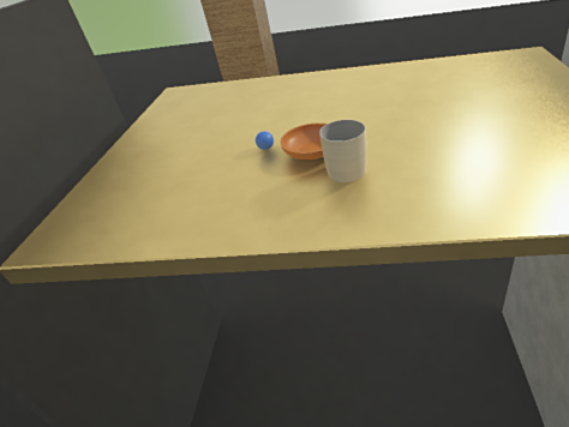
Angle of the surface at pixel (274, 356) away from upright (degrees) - 90°
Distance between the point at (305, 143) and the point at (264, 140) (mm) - 63 millimetres
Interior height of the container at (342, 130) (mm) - 58 millimetres
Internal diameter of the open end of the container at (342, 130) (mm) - 57 millimetres
